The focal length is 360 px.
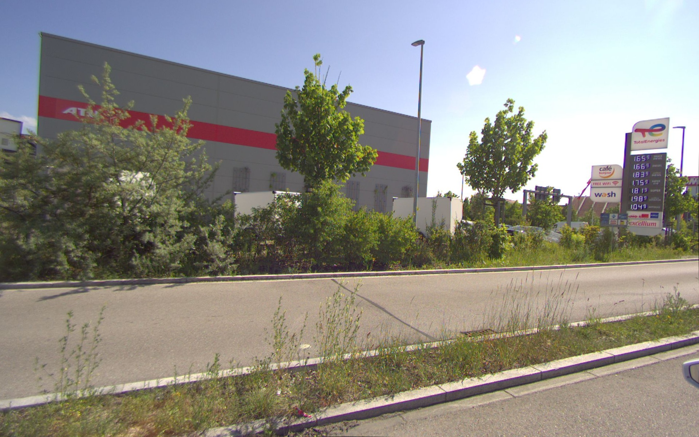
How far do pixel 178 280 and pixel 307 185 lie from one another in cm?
444

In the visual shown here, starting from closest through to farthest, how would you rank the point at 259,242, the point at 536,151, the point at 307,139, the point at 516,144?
the point at 307,139 < the point at 259,242 < the point at 536,151 < the point at 516,144

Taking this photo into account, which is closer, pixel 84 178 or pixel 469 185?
pixel 84 178

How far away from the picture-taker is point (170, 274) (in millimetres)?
7141

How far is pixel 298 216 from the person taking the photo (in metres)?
8.57

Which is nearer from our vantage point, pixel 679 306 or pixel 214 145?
pixel 679 306

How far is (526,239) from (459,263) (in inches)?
210

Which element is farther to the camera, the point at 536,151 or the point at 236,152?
the point at 236,152

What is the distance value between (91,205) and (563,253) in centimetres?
1388

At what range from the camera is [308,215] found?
944cm

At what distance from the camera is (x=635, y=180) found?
57.4ft

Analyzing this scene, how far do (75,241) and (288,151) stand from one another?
5.01 meters

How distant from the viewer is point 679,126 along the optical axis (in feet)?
74.0

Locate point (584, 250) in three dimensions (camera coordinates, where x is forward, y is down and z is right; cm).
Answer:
(1301, 101, 845)

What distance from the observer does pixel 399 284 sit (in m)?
7.28

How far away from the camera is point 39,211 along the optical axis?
7.54 meters

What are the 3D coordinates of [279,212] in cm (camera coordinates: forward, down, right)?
(1051, -23, -214)

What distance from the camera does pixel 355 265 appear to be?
367 inches

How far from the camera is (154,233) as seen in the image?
7.30 metres

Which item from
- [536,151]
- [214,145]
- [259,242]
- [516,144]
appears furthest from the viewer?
[214,145]

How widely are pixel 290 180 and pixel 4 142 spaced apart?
1697 centimetres

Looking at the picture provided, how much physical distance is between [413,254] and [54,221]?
9418mm

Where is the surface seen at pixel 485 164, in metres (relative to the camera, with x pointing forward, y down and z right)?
(13.57, -2.04, 5.04)
